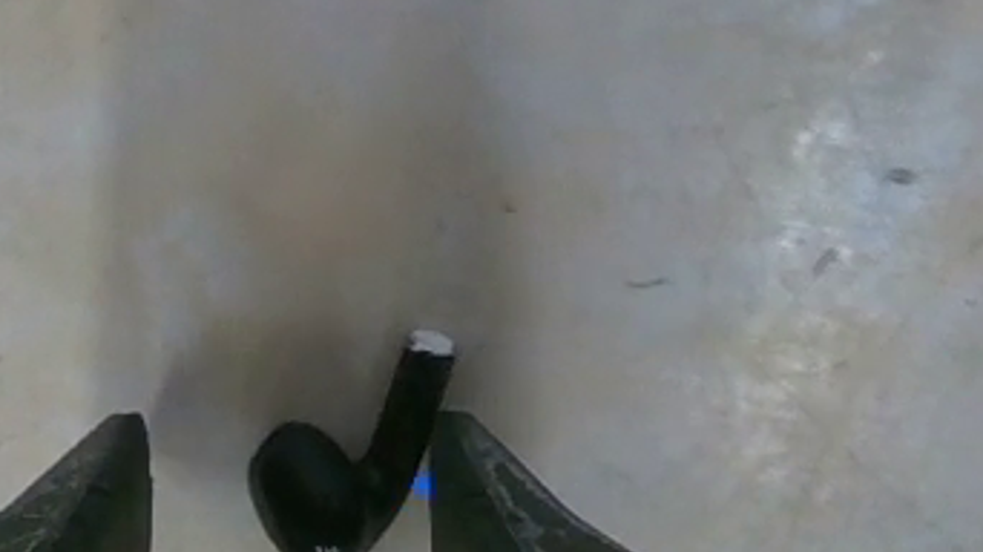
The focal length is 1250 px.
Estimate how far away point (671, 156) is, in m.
0.139
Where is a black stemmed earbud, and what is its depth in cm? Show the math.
Pixel: (326, 495)
Edges: (265, 530), (442, 407)
Size in the image = sqrt((442 - 265)**2 + (530 - 407)**2) = 216 px
Real size ~ 2.7 cm
Depth = focal length * real size / size in the image = 1250 * 2.7 / 216 = 15.6 cm
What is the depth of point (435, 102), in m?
0.139
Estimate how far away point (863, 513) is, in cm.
14.9
